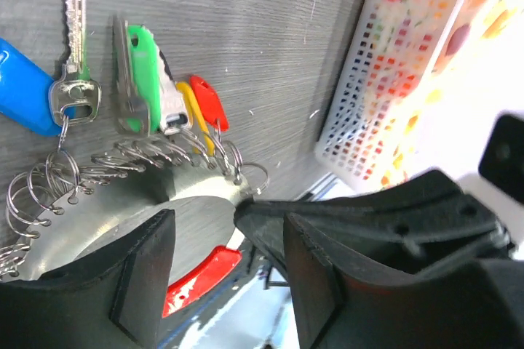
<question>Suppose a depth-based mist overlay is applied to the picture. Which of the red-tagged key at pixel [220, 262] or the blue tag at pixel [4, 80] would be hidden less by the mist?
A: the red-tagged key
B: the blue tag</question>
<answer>B</answer>
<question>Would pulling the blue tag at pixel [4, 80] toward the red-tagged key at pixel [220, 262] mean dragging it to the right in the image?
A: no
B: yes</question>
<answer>B</answer>
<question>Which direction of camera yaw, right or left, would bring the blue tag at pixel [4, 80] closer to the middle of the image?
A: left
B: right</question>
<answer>A</answer>
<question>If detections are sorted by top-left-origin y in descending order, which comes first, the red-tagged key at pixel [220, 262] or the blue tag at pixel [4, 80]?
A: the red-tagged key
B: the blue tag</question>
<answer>A</answer>
